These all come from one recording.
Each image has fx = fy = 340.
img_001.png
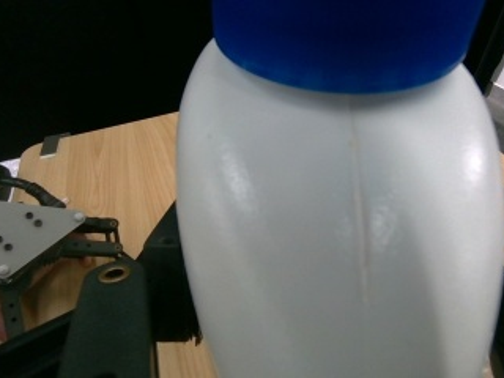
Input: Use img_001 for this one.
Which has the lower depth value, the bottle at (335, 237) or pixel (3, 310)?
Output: bottle at (335, 237)
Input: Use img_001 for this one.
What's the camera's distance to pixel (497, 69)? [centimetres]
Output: 151.5
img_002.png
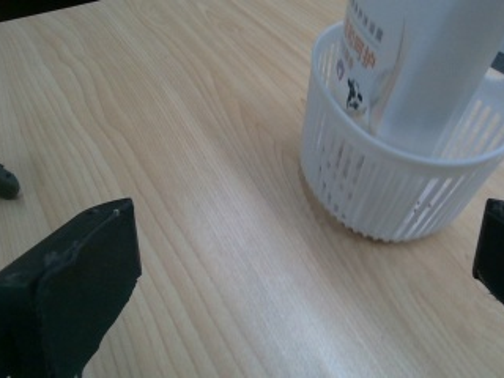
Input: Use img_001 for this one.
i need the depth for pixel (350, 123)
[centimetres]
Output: 6.1
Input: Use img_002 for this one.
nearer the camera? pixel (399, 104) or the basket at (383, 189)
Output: pixel (399, 104)
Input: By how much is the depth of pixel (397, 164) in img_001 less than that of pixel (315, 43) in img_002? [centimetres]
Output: 15.3
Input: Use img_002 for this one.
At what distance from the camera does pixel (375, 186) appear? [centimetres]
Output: 18.2
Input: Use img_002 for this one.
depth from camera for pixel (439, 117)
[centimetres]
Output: 15.1
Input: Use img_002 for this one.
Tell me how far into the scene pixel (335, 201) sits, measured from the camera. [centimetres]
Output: 22.2
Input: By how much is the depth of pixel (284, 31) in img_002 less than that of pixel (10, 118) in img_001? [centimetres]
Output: 72.9
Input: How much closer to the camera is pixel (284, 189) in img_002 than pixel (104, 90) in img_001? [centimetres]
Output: 94.8
